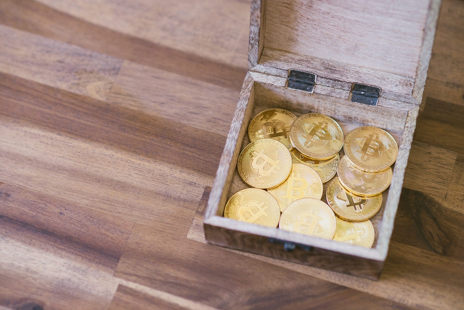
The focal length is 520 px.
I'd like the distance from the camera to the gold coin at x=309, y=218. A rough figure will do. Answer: 37 centimetres
